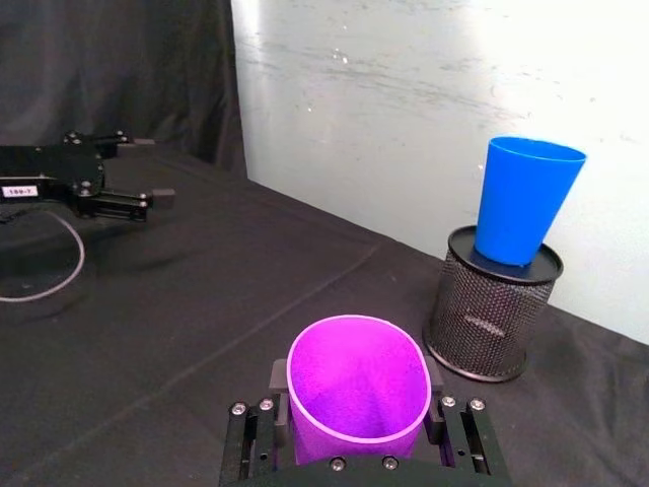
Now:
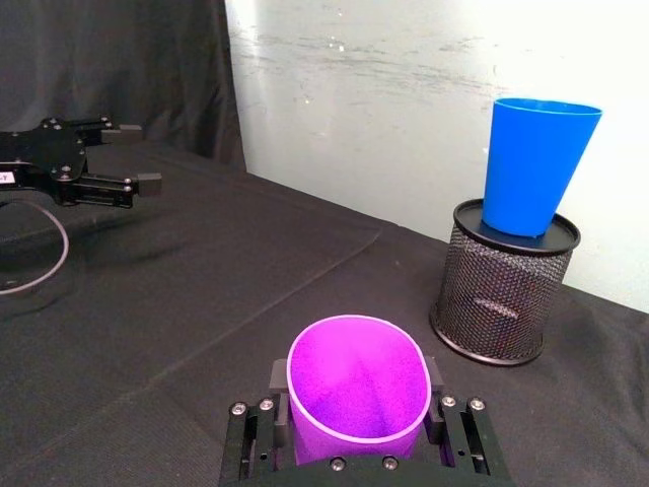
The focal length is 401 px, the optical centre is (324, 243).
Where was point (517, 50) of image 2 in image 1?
[514, 73]
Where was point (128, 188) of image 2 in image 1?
[143, 203]
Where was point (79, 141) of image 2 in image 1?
[98, 156]
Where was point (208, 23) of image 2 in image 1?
[215, 30]
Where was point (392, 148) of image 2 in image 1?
[391, 160]
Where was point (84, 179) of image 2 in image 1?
[103, 194]
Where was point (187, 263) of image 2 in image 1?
[193, 272]
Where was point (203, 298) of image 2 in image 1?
[210, 308]
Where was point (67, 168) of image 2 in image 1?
[87, 184]
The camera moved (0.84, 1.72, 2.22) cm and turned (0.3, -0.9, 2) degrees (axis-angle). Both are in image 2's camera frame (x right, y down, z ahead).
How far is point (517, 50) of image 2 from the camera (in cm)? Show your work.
Match in image 1: (514, 73)
Lens distortion: small
Without the rotation = (514, 73) rotated by (-0.3, 0.9, -2) degrees = (515, 68)
Parallax in y = 68 − 50 = 18 px
Pixels from centre = 68 − 243 = -175 px
Depth = (focal length × move down − pixels from centre × move ahead) / parallax = (401 × 1.72 − (-175) × 2.22) / 18 = (689.72 − (-388.5)) / 18 = 1078.22 / 18 = 59.9 cm
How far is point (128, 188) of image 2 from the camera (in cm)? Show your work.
Match in image 1: (143, 203)
Lens distortion: small
Without the rotation = (143, 203) rotated by (-0.3, 0.9, -2) degrees = (149, 212)
Parallax in y = 212 − 188 = 24 px
Pixels from centre = 212 − 243 = -31 px
Depth = (focal length × move down − pixels from centre × move ahead) / parallax = (401 × 1.72 − (-31) × 2.22) / 24 = (689.72 − (-68.82)) / 24 = 758.54 / 24 = 31.6 cm
